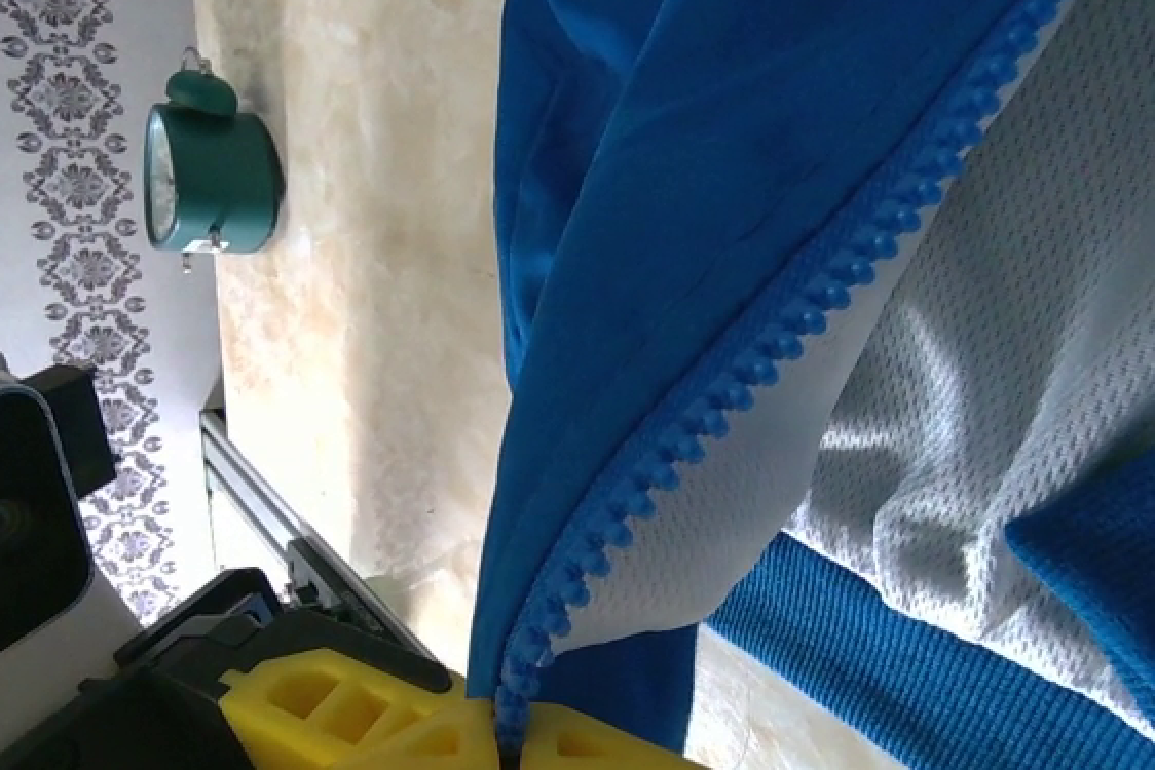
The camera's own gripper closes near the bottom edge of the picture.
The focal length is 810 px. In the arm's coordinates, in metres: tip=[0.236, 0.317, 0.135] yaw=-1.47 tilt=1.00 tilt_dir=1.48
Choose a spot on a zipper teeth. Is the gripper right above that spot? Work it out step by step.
Zipper teeth: pixel (560, 592)
Spot straight below the gripper: (987, 534)
Error right in the image ≈ 0.010 m (measured in the arm's xy plane; from this camera angle, the point appears left of the landing spot)
Error up in the image ≈ 0.024 m (measured in the arm's xy plane; from this camera angle, the point appears below the landing spot)
Image right, in the arm's axes = (cos(yaw), sin(yaw)) = (cos(-1.47), sin(-1.47)) = (0.101, -0.995)
Image up, in the arm's axes = (-sin(yaw), cos(yaw)) = (0.995, 0.101)
Move = error right · image right + error up · image up = 0.010 · (0.101, -0.995) + 0.024 · (0.995, 0.101) = (0.025, -0.008) m
New position = tip + move = (0.236, 0.317) + (0.025, -0.008) = (0.261, 0.309) m
Length of the move = √(0.025² + (-0.008)²) = 0.026 m
Lined up (within 0.02 m)? 0.026 ≥ 0.02, so no
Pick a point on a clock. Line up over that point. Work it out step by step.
Clock: pixel (212, 181)
Spot straight below the gripper: (987, 534)
Error right in the image ≈ -0.382 m
Error up in the image ≈ 0.071 m
Image right, in the arm's axes = (cos(yaw), sin(yaw)) = (cos(-1.47), sin(-1.47)) = (0.101, -0.995)
Image up, in the arm's axes = (-sin(yaw), cos(yaw)) = (0.995, 0.101)
Move = error right · image right + error up · image up = -0.382 · (0.101, -0.995) + 0.071 · (0.995, 0.101) = (0.032, 0.387) m
New position = tip + move = (0.236, 0.317) + (0.032, 0.387) = (0.268, 0.704) m
Length of the move = √(0.032² + 0.387²) = 0.388 m
Lined up to begin with (within 0.02 m)? 0.388 ≥ 0.02, so no
